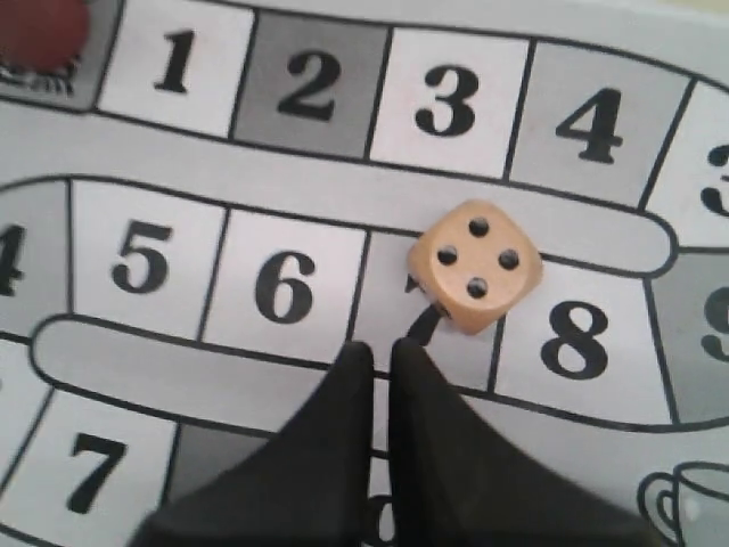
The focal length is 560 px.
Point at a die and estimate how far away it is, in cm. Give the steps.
Position in the image: (474, 262)
Opposite edges: (432, 300), (518, 227)
Size in pixels = sqrt((518 - 432)**2 + (300 - 227)**2) = 113 px
Actual size ~ 3.0 cm
Depth = focal length * actual size / size in pixels = 560 * 3.0 / 113 = 14.9 cm
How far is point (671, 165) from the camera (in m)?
0.176
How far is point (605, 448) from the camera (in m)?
0.168
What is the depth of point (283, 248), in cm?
18.2
